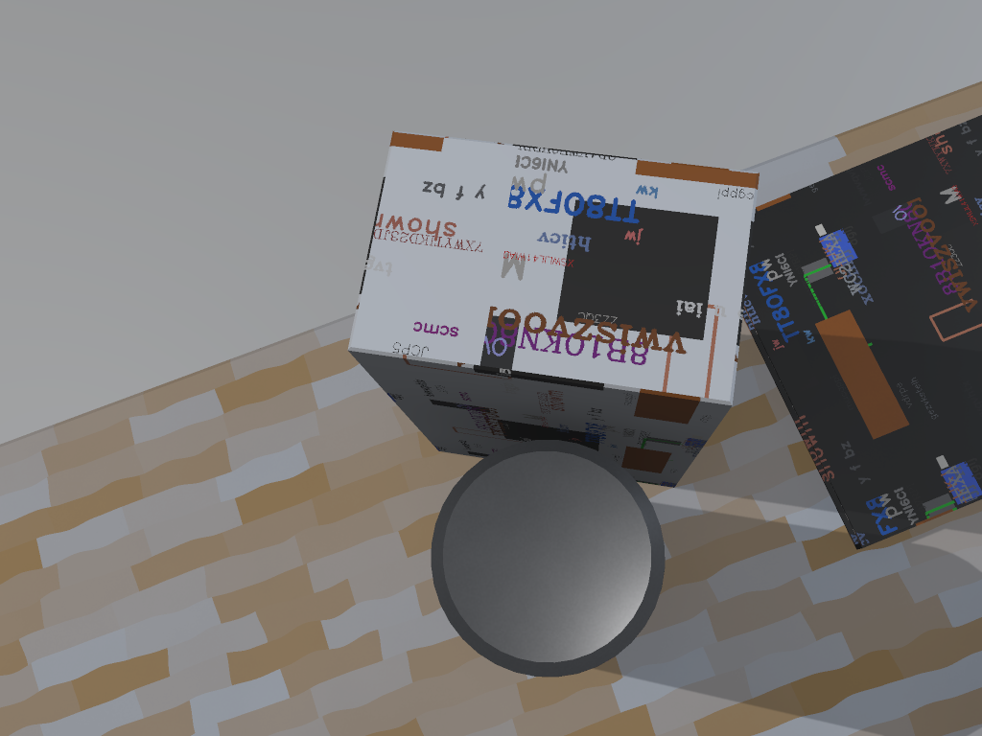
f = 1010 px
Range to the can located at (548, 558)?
The camera is 280 mm from the can located at (548, 558).
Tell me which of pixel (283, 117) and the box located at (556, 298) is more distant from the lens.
That would be pixel (283, 117).
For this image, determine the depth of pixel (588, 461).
I'd say 285 mm.
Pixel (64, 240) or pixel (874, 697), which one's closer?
Pixel (874, 697) is closer.
